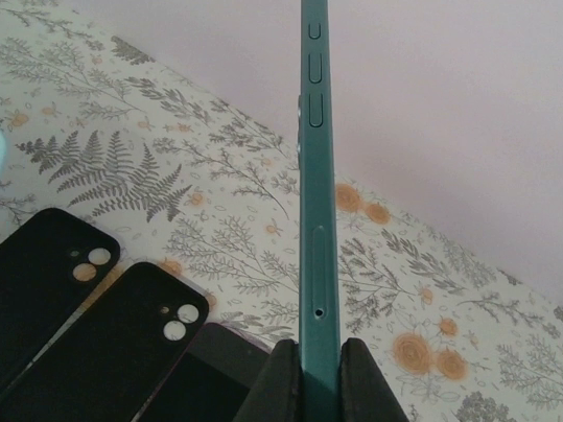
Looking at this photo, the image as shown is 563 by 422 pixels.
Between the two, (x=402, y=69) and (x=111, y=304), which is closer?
(x=111, y=304)

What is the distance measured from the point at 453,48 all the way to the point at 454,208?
0.180 m

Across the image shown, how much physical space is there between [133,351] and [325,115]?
0.955ft

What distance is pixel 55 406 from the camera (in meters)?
0.309

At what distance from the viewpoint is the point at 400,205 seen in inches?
20.29

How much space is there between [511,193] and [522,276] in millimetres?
120

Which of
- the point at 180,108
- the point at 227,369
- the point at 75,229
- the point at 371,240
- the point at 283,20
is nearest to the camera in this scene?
the point at 227,369

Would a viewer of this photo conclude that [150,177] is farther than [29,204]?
Yes

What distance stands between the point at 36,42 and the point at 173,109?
165mm

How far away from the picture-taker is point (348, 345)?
8.7cm

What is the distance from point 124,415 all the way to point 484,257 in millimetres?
400

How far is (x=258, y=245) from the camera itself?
0.433 meters

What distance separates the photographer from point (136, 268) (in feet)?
1.241

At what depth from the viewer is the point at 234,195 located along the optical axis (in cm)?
46.1

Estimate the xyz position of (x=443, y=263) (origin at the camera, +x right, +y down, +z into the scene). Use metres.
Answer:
(0.179, 0.058, 0.483)

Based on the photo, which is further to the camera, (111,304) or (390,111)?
(390,111)

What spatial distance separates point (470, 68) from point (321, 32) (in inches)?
12.08

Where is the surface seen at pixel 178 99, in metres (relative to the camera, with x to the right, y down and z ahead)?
(-0.116, -0.127, 0.519)

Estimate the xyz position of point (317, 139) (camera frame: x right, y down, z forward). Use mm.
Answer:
(9, -17, 108)

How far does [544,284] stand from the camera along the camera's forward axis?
1.603 feet

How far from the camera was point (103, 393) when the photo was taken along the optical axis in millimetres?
321

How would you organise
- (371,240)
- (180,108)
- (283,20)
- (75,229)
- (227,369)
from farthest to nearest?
(180,108) → (371,240) → (283,20) → (75,229) → (227,369)

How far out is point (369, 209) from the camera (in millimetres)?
501
